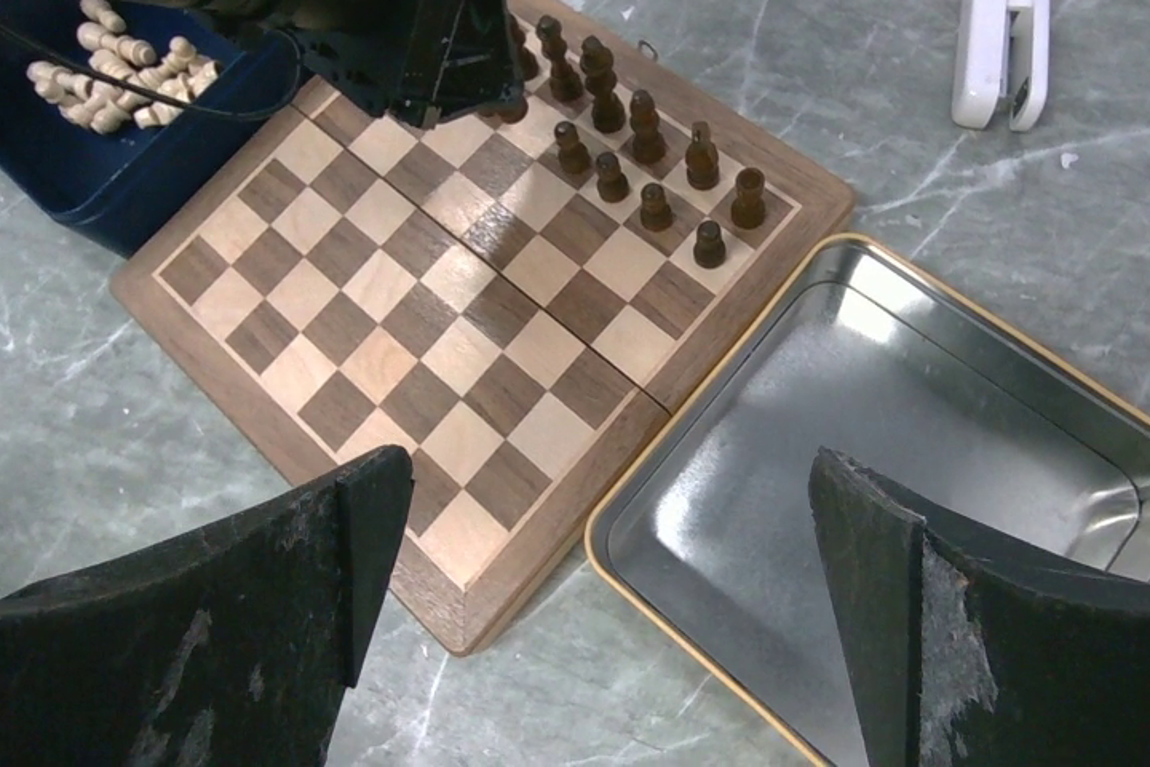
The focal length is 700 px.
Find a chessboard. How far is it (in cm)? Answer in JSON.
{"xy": [456, 291], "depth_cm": 34.9}
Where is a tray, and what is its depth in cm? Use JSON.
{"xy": [874, 368], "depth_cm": 33.5}
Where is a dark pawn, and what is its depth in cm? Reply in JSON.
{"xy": [610, 182], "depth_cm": 34.2}
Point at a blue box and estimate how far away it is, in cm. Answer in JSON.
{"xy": [112, 182], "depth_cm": 35.2}
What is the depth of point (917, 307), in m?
0.316
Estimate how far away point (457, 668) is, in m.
0.324
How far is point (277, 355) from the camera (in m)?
0.352
